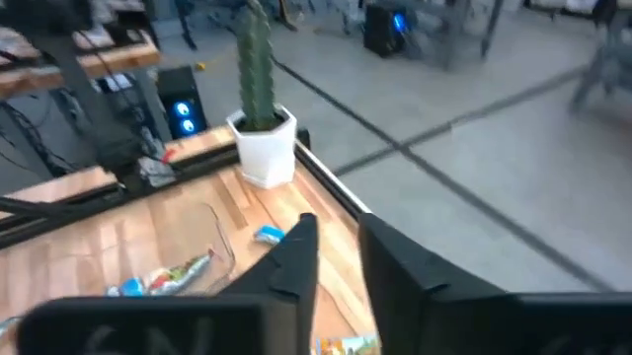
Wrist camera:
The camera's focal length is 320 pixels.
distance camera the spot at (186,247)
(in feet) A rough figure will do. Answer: 2 feet
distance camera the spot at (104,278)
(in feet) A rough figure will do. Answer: 2 feet
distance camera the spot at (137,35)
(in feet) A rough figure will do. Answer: 5 feet
